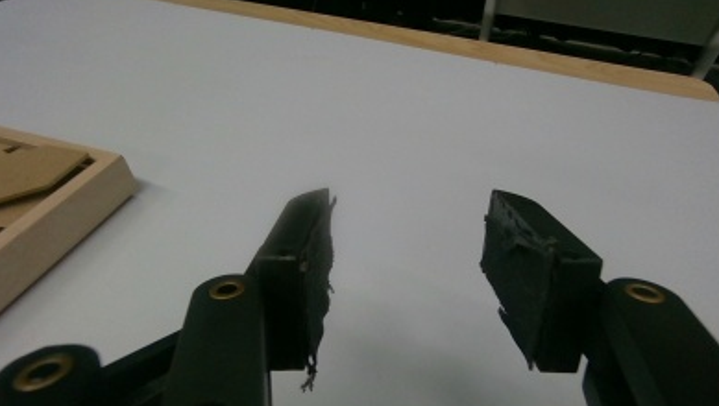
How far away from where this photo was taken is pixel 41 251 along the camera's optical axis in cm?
19.6

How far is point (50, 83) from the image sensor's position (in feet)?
1.160

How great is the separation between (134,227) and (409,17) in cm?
204.4

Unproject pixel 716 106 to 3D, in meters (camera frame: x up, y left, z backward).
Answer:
(0.080, -0.293, -0.321)

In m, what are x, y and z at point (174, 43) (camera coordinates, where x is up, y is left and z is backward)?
(0.165, 0.190, -0.417)

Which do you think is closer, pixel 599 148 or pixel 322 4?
pixel 599 148

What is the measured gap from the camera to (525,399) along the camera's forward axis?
0.157 metres

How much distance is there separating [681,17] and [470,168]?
174.7cm

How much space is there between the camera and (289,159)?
0.271 metres

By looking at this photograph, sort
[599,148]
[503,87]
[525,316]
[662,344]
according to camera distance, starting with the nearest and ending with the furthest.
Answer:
[662,344] < [525,316] < [599,148] < [503,87]

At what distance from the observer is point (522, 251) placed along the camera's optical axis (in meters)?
0.082

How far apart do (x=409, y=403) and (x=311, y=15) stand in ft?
1.645

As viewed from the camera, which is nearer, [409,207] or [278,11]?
[409,207]

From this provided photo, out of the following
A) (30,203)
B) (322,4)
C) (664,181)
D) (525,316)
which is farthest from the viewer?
(322,4)

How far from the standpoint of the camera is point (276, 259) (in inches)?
2.81

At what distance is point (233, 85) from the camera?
348 mm

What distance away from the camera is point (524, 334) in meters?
0.080

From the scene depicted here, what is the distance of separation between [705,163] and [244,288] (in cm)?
32.4

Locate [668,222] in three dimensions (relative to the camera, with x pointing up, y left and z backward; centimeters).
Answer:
(-1.1, -17.8, -22.6)

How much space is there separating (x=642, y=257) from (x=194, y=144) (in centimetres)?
28.5

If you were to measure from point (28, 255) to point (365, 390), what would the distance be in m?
0.168

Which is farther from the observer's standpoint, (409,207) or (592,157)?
(592,157)

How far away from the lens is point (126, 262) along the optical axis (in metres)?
0.210
